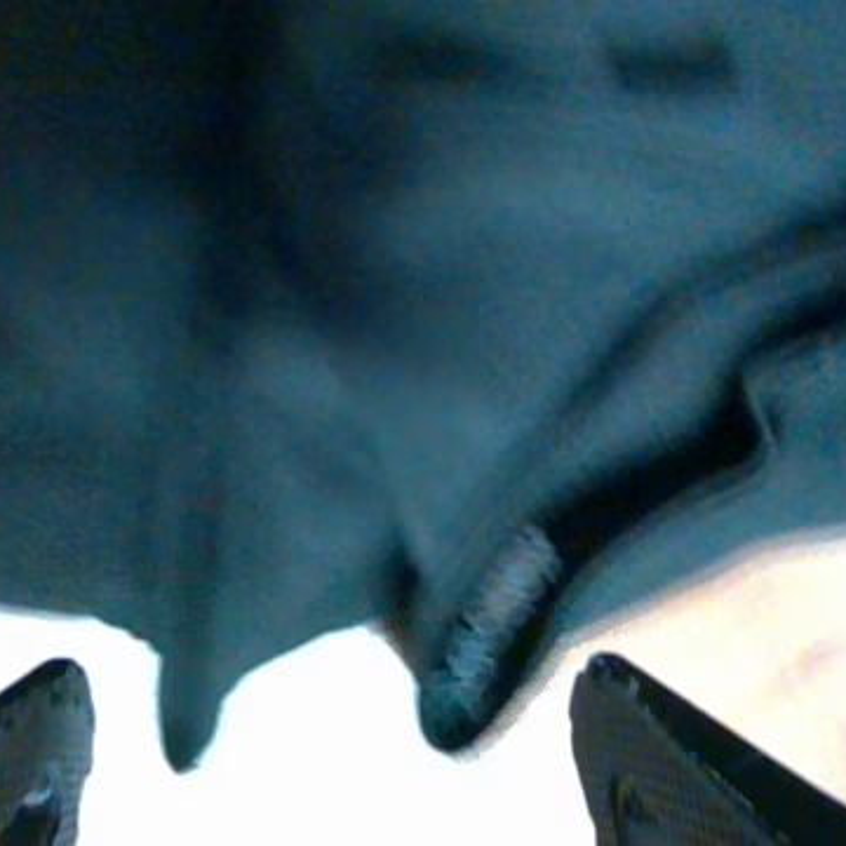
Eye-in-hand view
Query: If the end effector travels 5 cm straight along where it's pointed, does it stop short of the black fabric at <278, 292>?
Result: yep
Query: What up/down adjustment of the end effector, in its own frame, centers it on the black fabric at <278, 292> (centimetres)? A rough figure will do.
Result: up: 3 cm
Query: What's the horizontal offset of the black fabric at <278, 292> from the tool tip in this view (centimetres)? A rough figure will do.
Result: left: 1 cm
